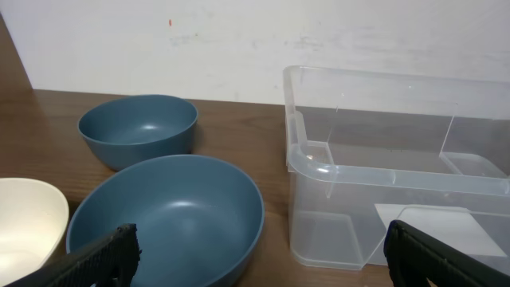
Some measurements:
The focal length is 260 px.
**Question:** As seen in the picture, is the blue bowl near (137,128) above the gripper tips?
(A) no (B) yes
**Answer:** B

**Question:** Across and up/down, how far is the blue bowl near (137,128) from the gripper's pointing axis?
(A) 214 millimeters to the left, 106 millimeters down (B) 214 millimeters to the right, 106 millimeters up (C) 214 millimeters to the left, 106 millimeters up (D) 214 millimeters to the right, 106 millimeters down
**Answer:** A

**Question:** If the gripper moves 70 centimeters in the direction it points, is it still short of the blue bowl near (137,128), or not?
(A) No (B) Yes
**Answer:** A

